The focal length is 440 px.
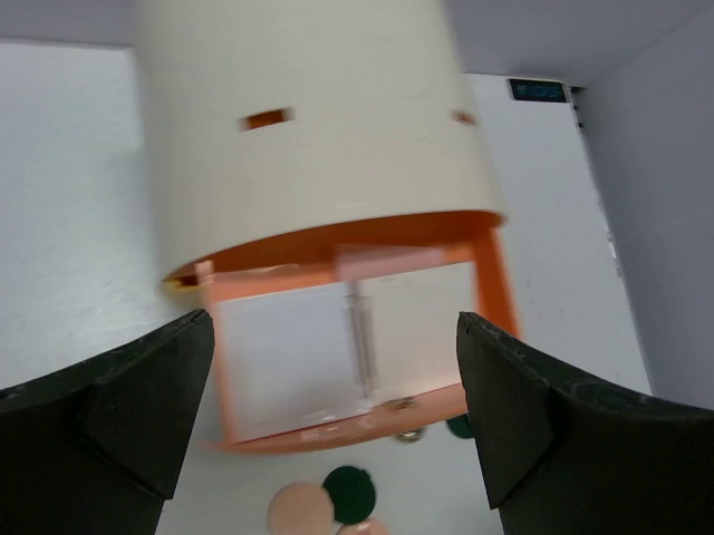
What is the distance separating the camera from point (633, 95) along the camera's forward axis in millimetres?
621

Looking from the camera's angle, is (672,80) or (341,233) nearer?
(341,233)

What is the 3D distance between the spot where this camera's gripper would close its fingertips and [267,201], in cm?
7.5

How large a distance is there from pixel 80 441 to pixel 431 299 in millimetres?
207

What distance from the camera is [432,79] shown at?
23.4 cm

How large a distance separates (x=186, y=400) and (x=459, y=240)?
22.2 centimetres

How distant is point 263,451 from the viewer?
0.206m

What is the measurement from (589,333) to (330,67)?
52.1cm

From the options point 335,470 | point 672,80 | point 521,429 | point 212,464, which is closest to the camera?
point 521,429

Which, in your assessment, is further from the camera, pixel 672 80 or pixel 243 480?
pixel 672 80

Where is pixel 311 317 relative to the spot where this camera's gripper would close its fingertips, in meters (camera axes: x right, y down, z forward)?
(-0.015, 0.008, 0.088)

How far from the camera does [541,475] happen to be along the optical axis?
0.273 feet

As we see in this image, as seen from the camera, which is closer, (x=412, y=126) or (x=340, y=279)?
(x=412, y=126)

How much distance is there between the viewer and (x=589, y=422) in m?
0.066

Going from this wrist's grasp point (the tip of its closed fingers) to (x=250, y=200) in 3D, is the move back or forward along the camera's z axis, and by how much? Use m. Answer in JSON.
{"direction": "forward", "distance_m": 0.050}

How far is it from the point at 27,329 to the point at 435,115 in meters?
0.356

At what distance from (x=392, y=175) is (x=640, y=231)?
0.589 meters

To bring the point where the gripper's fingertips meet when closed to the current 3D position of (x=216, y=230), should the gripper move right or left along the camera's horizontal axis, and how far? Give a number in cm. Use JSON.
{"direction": "left", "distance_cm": 5.6}

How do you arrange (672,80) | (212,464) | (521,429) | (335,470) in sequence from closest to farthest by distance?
1. (521,429)
2. (212,464)
3. (335,470)
4. (672,80)

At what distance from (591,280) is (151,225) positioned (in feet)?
1.808

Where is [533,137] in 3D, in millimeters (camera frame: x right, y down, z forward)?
(258, -187, 606)

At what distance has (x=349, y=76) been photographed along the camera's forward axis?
0.695ft

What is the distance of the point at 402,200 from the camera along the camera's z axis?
0.674 ft

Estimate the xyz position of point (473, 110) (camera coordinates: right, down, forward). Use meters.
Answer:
(0.075, -0.096, 0.261)

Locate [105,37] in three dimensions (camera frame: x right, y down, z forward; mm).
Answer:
(-232, -224, 414)

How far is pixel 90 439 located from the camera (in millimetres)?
80

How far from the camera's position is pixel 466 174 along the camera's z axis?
0.231 m
